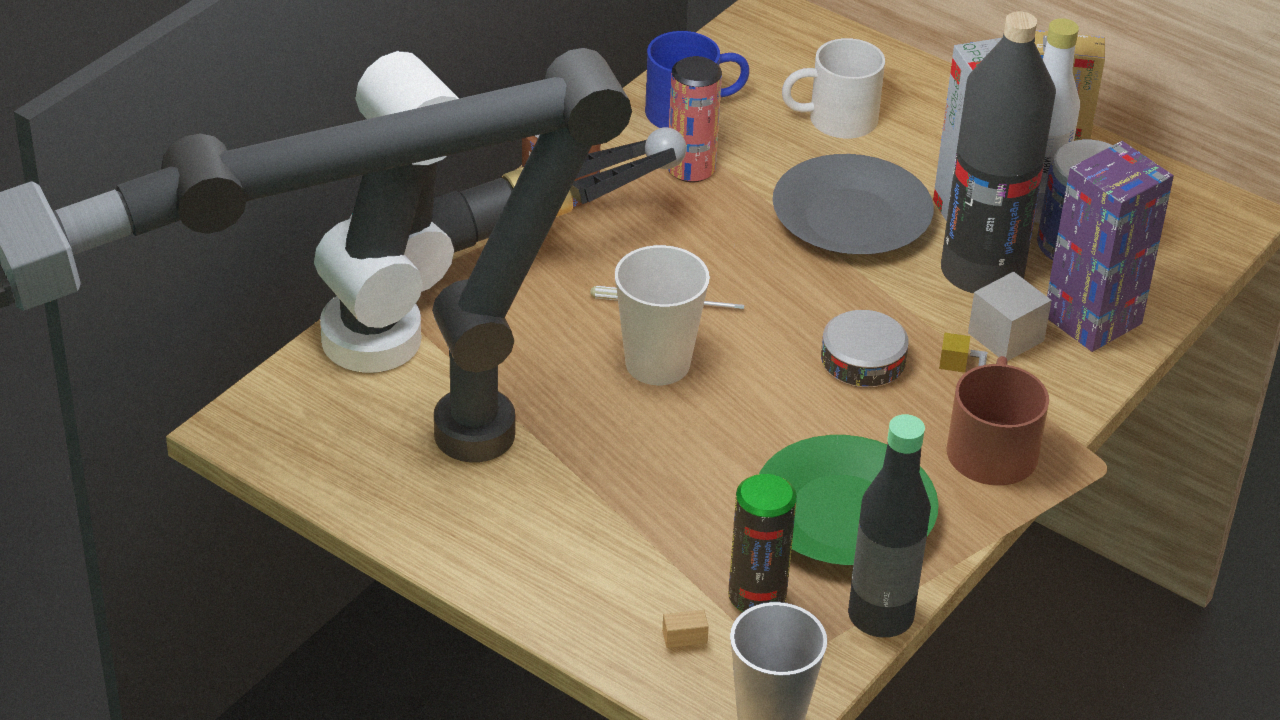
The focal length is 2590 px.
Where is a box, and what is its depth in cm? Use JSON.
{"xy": [1107, 244], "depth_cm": 252.7}
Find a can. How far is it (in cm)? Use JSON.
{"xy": [696, 115], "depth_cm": 273.5}
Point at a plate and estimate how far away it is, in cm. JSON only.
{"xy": [853, 203], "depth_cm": 277.5}
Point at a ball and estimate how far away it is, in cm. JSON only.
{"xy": [665, 143], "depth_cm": 264.8}
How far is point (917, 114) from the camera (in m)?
2.91
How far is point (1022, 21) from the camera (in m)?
2.50
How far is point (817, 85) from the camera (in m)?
2.85
